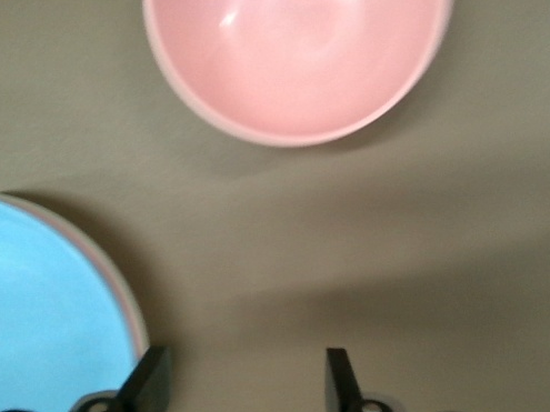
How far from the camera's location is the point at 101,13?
256 mm

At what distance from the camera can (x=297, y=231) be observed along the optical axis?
259 mm

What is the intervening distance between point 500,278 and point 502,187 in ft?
0.18

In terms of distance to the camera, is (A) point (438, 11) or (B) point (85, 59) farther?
(B) point (85, 59)

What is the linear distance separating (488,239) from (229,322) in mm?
164

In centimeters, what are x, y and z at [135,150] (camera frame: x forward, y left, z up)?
(26.2, 8.5, 3.4)

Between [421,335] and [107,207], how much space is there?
0.685 feet

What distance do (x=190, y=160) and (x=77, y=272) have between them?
0.312 feet

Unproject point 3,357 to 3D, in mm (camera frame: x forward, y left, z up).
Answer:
(272, 173, -97)

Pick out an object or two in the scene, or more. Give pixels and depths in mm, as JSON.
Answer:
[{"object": "small pink bowl", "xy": [298, 34], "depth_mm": 240}]

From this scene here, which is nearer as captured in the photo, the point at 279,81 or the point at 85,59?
the point at 279,81

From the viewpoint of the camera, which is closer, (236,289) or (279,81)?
(279,81)

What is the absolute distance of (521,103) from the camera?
241 mm

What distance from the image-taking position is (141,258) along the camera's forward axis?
269 mm

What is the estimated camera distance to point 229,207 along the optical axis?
261 millimetres

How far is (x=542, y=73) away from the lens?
23.9cm

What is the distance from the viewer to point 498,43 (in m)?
0.24

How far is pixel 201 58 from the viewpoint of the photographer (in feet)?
0.72
